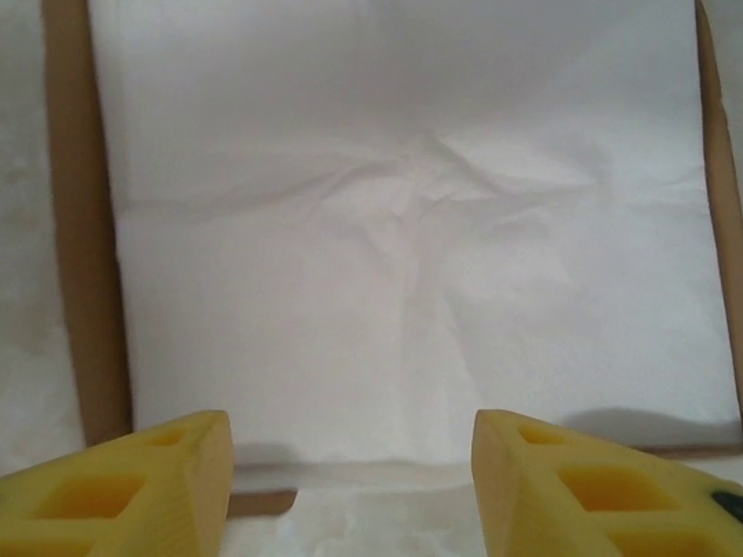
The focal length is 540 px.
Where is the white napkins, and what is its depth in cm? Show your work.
Position in the image: (404, 171)
Edge pixels: (115, 212), (702, 148)
Size in the image = √((702 - 115)² + (212 - 148)²) = 590 px
Real size ≈ 19.5 cm
Distance from the camera = focal length · real size / size in the image = 540 · 19.5 / 590 = 17.8 cm
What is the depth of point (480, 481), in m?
0.089
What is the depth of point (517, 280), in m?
0.173
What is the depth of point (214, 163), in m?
0.192
